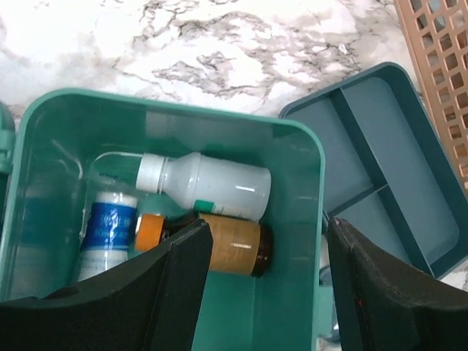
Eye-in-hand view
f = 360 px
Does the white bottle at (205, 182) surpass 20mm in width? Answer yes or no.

yes

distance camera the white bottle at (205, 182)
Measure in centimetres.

26.6cm

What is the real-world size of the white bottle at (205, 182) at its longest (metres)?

0.097m

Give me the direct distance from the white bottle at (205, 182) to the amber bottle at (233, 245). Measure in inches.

2.0in

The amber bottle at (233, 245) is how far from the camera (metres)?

0.266m

